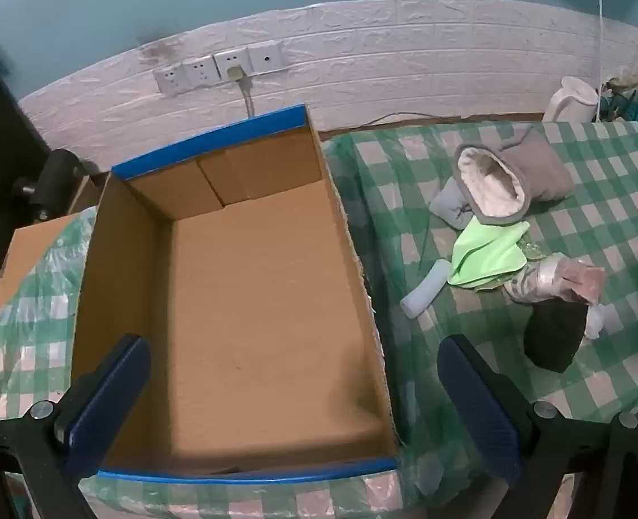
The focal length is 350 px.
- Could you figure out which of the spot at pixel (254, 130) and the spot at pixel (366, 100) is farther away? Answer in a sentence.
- My answer is the spot at pixel (366, 100).
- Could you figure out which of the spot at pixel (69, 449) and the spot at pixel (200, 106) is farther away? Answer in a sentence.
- My answer is the spot at pixel (200, 106).
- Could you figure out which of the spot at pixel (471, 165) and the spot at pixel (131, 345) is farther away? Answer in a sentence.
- My answer is the spot at pixel (471, 165).
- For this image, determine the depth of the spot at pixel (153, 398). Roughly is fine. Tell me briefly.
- Roughly 0.30 metres.
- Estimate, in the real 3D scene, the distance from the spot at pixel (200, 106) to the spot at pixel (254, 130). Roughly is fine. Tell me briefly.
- ~0.65 metres
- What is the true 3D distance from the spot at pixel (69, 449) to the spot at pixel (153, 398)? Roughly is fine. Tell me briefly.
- About 0.29 metres apart.
